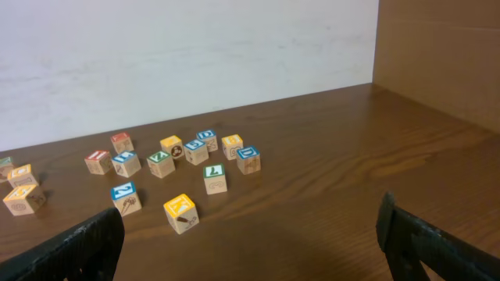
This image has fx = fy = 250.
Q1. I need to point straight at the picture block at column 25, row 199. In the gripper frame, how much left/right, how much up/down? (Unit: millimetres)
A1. Shift 311mm to the left and 150mm down.

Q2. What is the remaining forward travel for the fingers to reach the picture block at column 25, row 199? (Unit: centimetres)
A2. Still 20.9cm.

